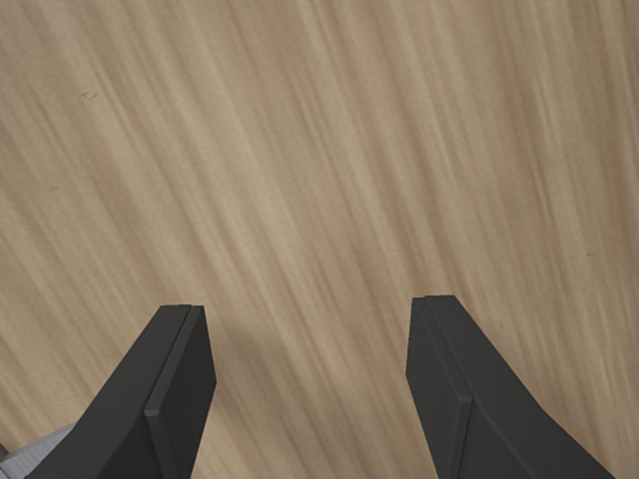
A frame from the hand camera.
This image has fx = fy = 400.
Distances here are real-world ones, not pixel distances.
Between the point at (285, 23) and the point at (334, 184), what's the distance? A rough figure will do. 3 centimetres
If I drew a straight line from the point at (156, 206) to the point at (625, 24), how long would it be? A rough figure will do. 9 centimetres
Could you estimate how far the point at (535, 287) is from the camera? A rough figure will do. 8 centimetres
What's the z-distance of the point at (625, 24) from the camera? A rough figure will do. 7 centimetres
Range to the point at (285, 23)? A rough figure will do. 7 centimetres
distance from camera to the point at (334, 184)? A rough figure will do. 7 centimetres
Let me know the depth of the point at (159, 123). A rough figure will do. 7 centimetres
Quick one: depth of the point at (344, 153)? A rough figure will do. 7 centimetres
